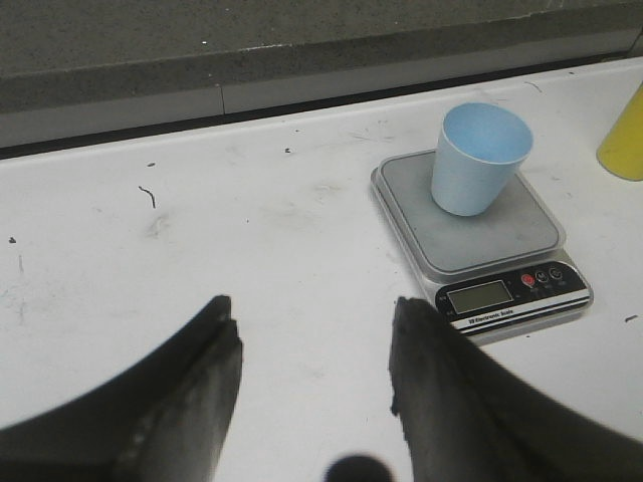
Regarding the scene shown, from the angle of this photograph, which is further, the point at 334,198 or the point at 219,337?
the point at 334,198

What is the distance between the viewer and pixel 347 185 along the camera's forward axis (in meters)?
0.526

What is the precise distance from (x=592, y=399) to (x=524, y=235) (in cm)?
14.3

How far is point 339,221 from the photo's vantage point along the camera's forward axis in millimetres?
494

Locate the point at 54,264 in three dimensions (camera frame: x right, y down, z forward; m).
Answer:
(-0.237, 0.041, 0.441)

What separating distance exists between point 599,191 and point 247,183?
381mm

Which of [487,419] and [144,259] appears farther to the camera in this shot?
[144,259]

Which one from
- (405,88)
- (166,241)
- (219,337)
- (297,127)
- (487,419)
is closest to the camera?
(487,419)

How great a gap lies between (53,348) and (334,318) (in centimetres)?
22.6

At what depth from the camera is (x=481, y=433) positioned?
0.076 m

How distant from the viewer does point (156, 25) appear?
51.7 centimetres

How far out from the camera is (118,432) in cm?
6.5

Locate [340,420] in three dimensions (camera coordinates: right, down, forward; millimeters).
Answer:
(13, 152, 374)

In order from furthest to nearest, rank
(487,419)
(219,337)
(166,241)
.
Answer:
(166,241), (219,337), (487,419)

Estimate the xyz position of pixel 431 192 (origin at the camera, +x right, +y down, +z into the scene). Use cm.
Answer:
(10.5, -2.5, 47.5)

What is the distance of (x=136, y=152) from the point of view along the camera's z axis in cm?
53.4

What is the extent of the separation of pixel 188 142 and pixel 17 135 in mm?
168

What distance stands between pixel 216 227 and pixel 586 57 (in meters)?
0.573

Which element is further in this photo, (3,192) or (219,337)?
(3,192)

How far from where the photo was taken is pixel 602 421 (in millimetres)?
385

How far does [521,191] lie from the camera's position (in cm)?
48.4

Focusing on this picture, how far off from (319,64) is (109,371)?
368 mm

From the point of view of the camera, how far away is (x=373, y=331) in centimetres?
42.1
